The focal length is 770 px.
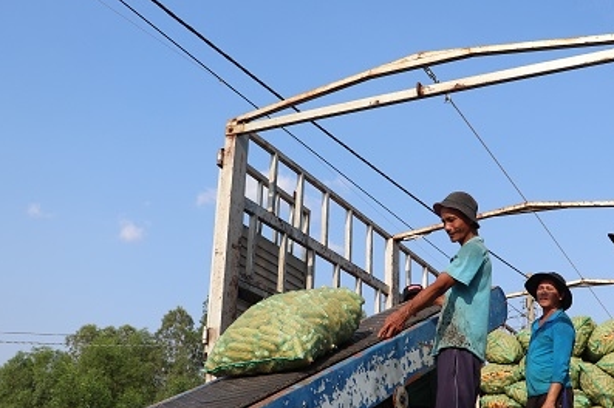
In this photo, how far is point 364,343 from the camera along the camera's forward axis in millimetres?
3380

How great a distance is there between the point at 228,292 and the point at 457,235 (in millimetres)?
1441

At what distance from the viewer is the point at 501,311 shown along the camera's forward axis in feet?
14.0

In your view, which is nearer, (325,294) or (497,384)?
(325,294)

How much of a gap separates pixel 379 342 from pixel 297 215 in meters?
2.37

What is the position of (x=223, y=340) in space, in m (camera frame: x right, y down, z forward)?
(-0.37, 0.60, 3.41)

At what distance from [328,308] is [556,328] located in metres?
1.66

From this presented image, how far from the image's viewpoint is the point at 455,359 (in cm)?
355

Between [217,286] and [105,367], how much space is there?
57021 mm

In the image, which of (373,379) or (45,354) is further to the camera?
(45,354)

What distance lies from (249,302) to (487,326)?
168 centimetres

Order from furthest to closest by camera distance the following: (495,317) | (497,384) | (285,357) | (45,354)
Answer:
(45,354), (497,384), (495,317), (285,357)

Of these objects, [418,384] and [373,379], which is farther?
[418,384]

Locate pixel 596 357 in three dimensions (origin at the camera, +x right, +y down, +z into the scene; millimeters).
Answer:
(2507, 1333, 6523)

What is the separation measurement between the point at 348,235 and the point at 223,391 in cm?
355

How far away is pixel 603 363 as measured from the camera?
6.36 metres

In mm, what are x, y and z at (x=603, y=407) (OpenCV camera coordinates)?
(2416, 1655, 6100)

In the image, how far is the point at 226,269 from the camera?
457 cm

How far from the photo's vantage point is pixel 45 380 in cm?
5707

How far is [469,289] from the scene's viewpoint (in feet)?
12.2

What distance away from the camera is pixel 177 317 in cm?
6401

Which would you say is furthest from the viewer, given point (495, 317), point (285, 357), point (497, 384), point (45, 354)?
point (45, 354)

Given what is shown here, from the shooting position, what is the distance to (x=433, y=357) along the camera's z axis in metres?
3.72
